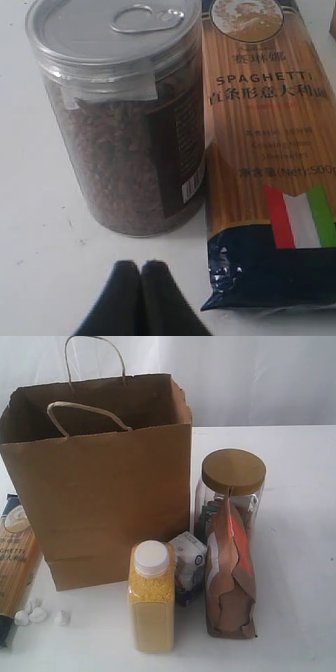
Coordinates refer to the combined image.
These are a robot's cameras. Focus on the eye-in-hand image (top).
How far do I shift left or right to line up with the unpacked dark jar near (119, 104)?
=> 7 mm left
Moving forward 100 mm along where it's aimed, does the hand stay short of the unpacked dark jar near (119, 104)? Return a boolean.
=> false
